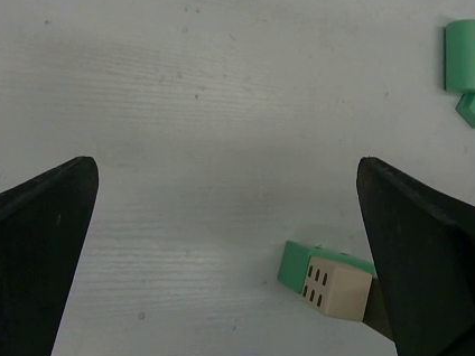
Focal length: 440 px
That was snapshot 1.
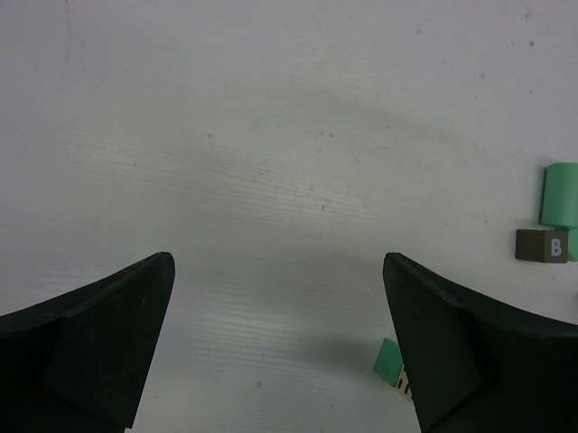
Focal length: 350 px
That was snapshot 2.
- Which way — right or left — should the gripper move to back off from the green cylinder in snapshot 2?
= left
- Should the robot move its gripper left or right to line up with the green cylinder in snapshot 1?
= right
